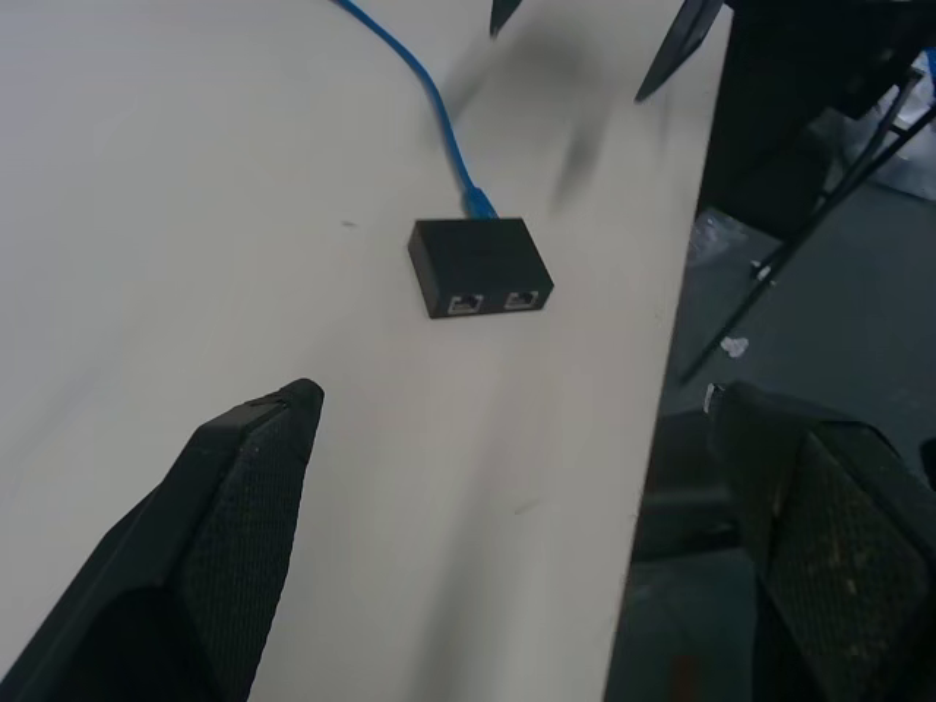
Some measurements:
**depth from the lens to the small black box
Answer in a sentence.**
From the lens, the small black box is about 246 mm away.

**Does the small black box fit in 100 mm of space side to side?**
Yes

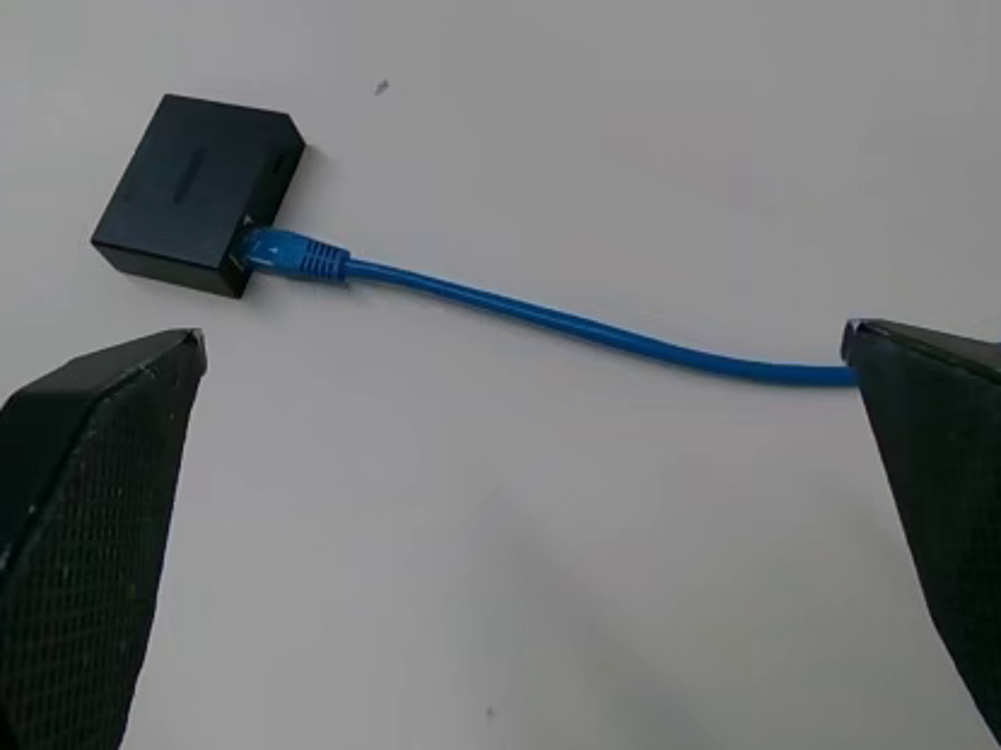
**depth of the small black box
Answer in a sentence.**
From the lens, the small black box is about 275 mm away.

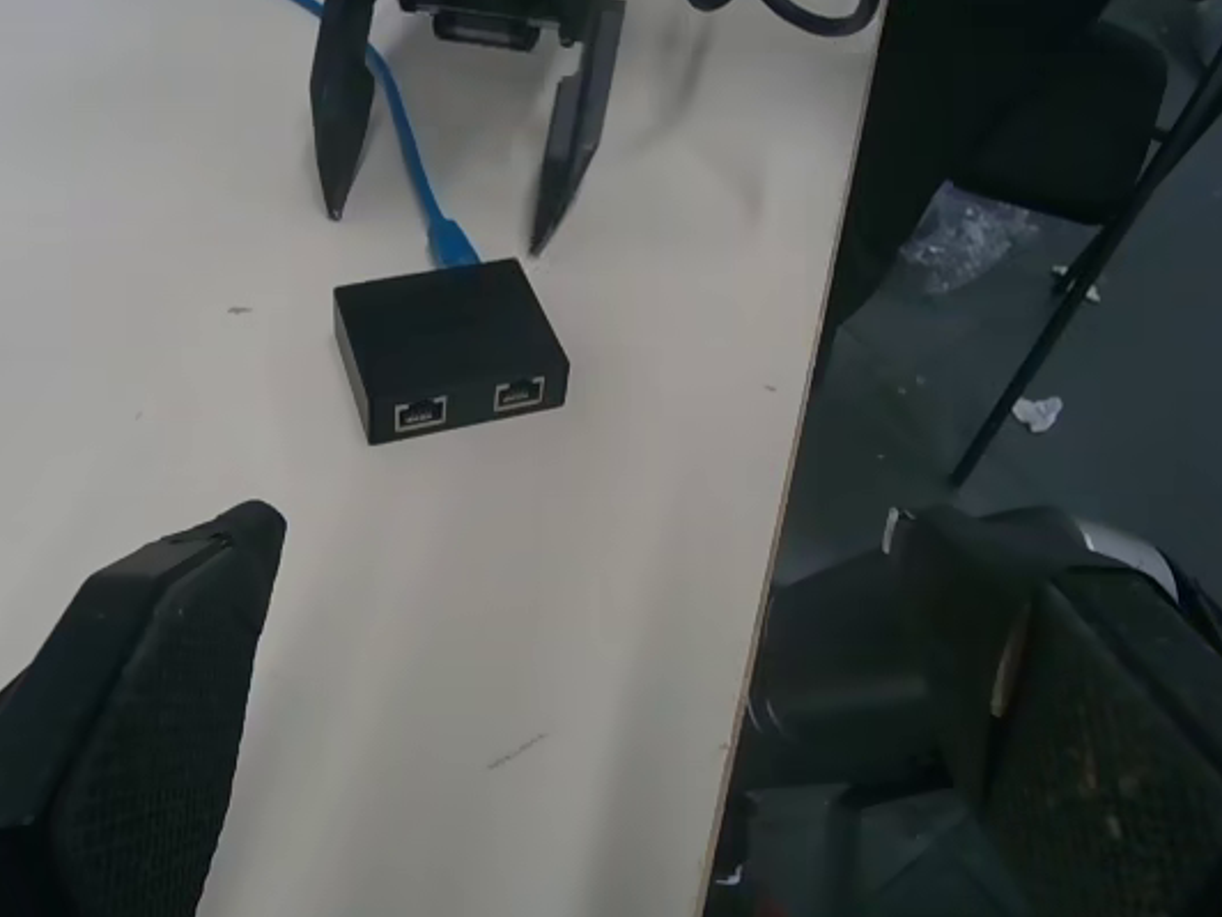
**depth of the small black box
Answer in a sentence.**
From the lens, the small black box is about 234 mm away.

